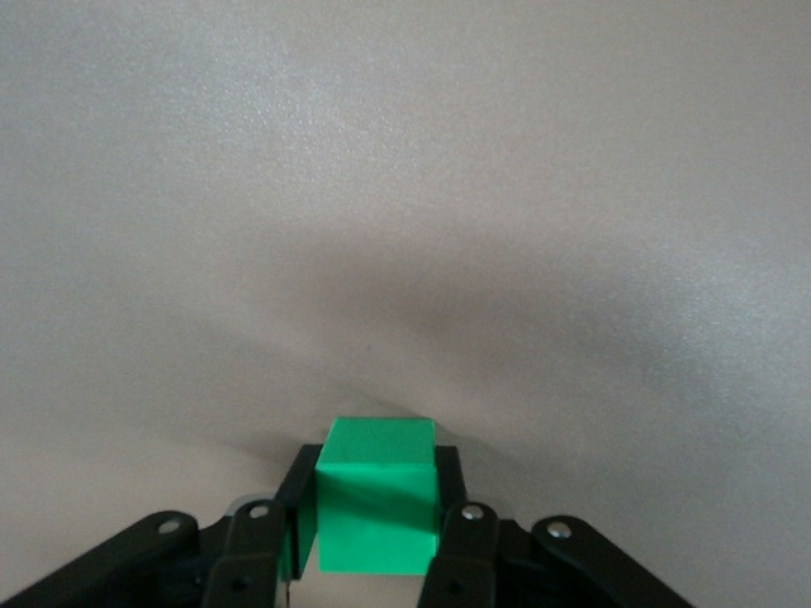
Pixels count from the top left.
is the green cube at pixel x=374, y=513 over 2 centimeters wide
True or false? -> True.
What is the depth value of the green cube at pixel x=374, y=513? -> 13.7 centimeters.
